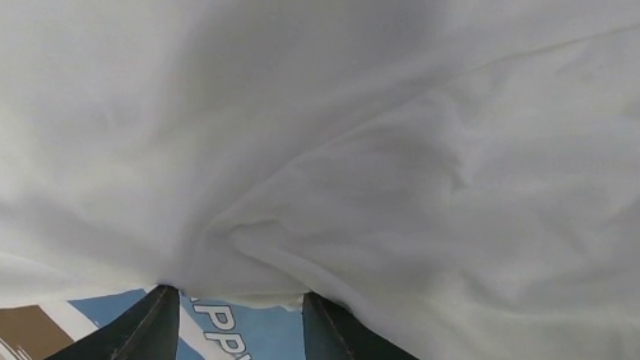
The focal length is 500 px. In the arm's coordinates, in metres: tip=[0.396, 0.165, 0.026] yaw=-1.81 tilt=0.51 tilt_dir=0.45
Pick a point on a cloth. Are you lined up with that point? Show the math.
Cloth: pixel (394, 123)
Spot straight below the gripper: (240, 294)
Gap right in the image ≈ 0.038 m
Gap up in the image ≈ 0.057 m
Image right, in the arm's axes = (cos(yaw), sin(yaw)) = (cos(-1.81), sin(-1.81)) = (-0.237, -0.972)
Image up, in the arm's axes = (-sin(yaw), cos(yaw)) = (0.972, -0.237)
Move = gap right * image right + gap up * image up = 0.038 * (-0.237, -0.972) + 0.057 * (0.972, -0.237) = (0.046, -0.050) m
Goal = tip + move = (0.396, 0.165) + (0.046, -0.050) = (0.442, 0.115) m
Distance to move = sqrt(0.046^2 + (-0.050)^2) = 0.068 m
Lined up (within 0.02 m)? 0.068 >= 0.02, so no
